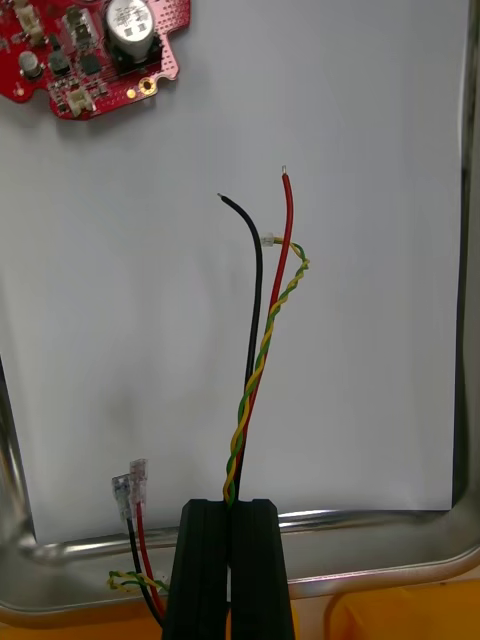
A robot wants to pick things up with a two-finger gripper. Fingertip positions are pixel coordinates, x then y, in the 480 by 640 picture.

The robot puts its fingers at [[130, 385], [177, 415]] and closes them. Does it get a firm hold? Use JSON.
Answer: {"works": false, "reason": "misses"}

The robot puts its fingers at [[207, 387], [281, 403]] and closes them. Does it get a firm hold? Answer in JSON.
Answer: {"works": true}

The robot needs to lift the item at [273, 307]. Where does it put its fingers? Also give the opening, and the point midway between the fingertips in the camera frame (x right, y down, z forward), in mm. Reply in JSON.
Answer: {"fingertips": [[215, 362], [289, 395]], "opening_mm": 36, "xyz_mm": [9, 26, 171]}

